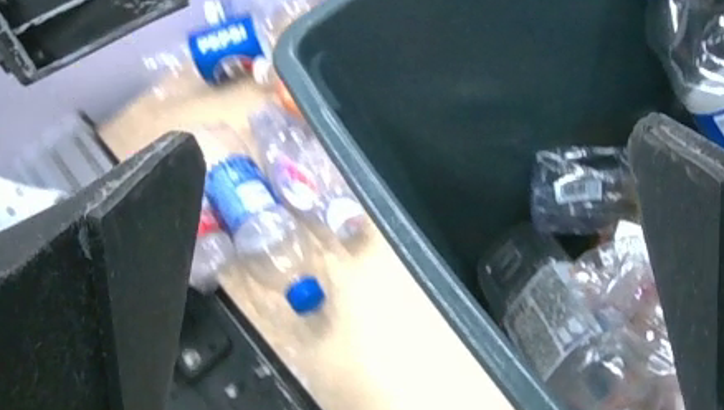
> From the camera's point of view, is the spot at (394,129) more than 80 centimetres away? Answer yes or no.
No.
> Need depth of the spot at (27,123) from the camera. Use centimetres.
76.5 centimetres.
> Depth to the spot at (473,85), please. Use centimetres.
41.1 centimetres.
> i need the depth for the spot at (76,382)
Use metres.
0.102 metres.
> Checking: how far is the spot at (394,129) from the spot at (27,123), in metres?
0.520 metres.
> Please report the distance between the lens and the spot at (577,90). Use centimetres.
44.8 centimetres.
